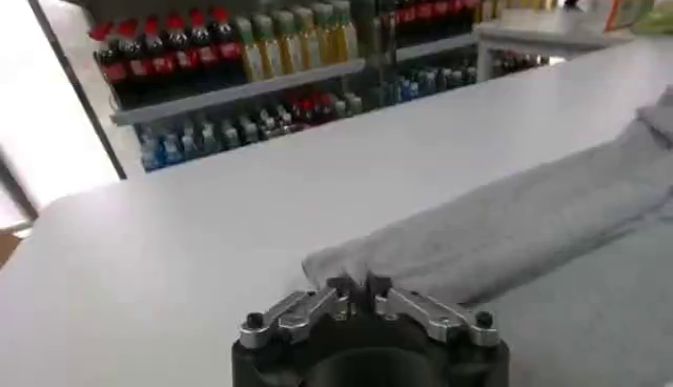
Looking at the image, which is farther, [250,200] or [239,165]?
[239,165]

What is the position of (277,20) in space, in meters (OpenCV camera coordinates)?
(-0.213, -0.625, 1.215)

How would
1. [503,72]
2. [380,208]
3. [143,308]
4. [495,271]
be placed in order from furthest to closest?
1. [503,72]
2. [380,208]
3. [143,308]
4. [495,271]

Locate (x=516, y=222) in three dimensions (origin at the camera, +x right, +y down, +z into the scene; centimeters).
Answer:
(15.6, 2.1, 30.1)

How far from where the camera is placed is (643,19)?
0.857 meters

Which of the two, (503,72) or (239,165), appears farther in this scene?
(503,72)

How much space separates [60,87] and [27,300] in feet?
5.405

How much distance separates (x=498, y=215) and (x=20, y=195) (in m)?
2.117

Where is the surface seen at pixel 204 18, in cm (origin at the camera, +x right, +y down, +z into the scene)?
(-44.6, -60.3, 115.6)

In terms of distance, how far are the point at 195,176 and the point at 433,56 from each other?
4.836ft

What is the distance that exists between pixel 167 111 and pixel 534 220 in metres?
1.175

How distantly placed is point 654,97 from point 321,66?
3.305 feet

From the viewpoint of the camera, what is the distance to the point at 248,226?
0.362 meters

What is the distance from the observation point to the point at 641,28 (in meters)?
0.856

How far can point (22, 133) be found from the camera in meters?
1.559

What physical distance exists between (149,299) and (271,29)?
1.132 metres

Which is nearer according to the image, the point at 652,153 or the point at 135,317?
the point at 135,317

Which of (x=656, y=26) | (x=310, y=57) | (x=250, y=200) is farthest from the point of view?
(x=310, y=57)

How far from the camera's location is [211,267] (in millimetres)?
315

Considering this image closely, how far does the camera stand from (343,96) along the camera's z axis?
1481 mm

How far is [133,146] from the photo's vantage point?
4.720 feet

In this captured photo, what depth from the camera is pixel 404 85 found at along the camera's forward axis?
1.495m

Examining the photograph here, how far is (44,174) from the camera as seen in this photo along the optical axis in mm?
1654
